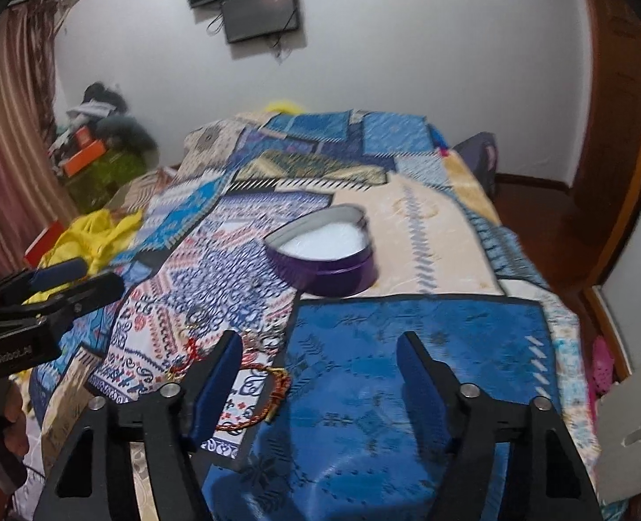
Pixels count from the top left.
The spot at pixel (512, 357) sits 0.135 m from the camera.
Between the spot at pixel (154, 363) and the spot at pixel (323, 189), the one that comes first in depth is the spot at pixel (154, 363).
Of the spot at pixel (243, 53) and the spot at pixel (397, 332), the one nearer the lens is the spot at pixel (397, 332).
